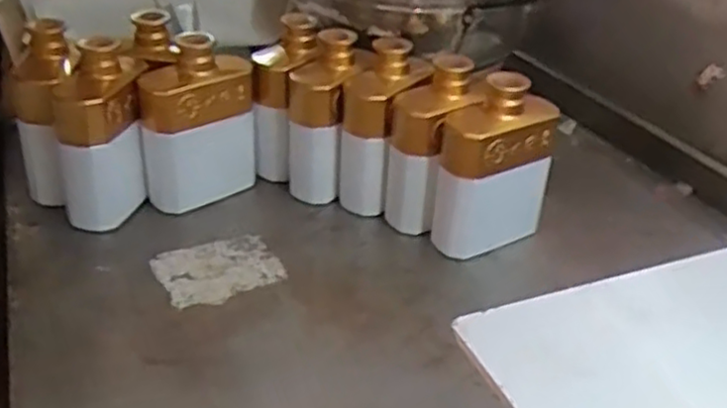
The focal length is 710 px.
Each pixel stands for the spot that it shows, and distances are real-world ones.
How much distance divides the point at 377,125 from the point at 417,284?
15.1 cm

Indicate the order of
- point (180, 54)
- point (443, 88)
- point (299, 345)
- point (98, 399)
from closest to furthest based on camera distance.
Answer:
point (98, 399) < point (299, 345) < point (443, 88) < point (180, 54)

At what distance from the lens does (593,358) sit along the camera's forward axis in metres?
0.46

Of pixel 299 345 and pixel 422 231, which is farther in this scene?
pixel 422 231

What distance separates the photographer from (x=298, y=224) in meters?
0.71

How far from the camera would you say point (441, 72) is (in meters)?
0.64

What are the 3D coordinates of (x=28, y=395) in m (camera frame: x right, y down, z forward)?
(-0.243, 0.139, 0.516)

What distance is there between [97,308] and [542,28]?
1.790 ft

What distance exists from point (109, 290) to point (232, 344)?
0.13 m

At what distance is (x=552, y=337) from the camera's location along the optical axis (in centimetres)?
44.9

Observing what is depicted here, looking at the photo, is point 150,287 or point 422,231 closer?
point 150,287

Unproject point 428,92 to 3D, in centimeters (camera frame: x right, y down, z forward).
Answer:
(5.8, -9.9, 63.6)

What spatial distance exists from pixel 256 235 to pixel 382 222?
12.6 cm

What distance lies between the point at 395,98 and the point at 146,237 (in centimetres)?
27.2

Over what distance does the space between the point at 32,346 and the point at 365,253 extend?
296mm

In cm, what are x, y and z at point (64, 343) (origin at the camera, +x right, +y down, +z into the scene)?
(-23.6, 11.0, 56.3)

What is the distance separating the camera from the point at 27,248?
0.66 m

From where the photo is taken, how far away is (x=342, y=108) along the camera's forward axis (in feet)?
2.20

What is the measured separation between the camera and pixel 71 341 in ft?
1.85

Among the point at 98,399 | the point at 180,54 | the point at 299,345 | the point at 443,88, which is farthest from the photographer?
the point at 180,54

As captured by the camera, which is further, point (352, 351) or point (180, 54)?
point (180, 54)

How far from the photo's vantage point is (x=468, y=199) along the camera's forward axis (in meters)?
0.63

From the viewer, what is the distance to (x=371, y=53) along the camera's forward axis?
68.4cm
